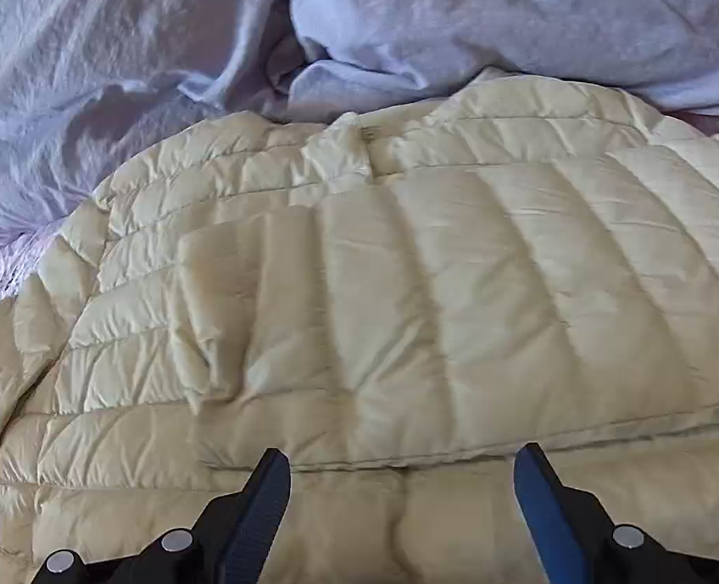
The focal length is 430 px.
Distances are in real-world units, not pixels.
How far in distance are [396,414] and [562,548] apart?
0.298 feet

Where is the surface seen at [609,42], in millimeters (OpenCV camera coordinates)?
(175, -193, 239)

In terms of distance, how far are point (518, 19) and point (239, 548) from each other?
1.060ft

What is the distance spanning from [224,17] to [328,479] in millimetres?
336

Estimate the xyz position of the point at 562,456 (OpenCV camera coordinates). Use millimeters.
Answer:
(72, 58, 133)

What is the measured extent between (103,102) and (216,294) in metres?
0.28

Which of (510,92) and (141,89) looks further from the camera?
(141,89)

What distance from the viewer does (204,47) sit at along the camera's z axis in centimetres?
29.5

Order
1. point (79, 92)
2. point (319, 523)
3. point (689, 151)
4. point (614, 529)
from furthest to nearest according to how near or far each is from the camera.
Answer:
point (79, 92), point (689, 151), point (319, 523), point (614, 529)

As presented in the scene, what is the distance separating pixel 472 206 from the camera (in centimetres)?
20.8

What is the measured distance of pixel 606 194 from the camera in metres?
0.19

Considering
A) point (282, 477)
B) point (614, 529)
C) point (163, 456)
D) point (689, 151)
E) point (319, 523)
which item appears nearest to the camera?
point (614, 529)

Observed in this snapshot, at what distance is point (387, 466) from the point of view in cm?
14.8

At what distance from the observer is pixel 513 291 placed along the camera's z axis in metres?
0.17

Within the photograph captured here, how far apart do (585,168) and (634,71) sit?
0.456 feet

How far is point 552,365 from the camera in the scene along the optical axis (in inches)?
5.67

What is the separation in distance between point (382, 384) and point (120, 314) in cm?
16.9

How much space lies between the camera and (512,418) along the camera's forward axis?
0.455 feet

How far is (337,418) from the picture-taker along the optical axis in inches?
6.43

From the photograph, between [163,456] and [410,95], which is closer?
[163,456]

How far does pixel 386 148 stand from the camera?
262 millimetres

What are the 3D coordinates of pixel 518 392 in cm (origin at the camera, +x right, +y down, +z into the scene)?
(5.7, 3.5, 14.3)

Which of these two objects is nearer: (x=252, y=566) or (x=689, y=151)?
(x=252, y=566)
